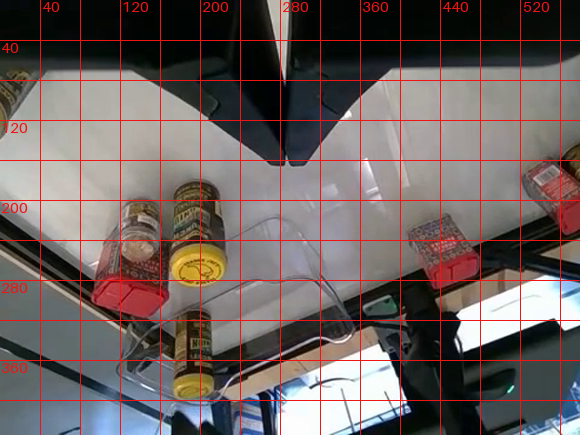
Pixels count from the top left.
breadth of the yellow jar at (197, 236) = 4.7 cm
